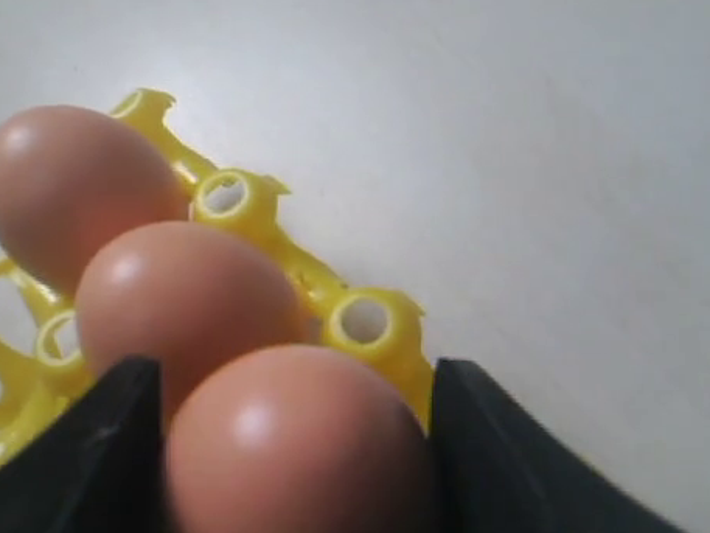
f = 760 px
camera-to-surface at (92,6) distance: 266 mm
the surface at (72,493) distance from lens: 79 mm
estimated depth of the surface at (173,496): 100 mm
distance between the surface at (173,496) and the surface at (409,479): 31 mm
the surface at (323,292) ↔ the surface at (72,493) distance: 93 mm
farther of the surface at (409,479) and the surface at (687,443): The surface at (687,443)
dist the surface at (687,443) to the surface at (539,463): 98 mm
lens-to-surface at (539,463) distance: 90 mm
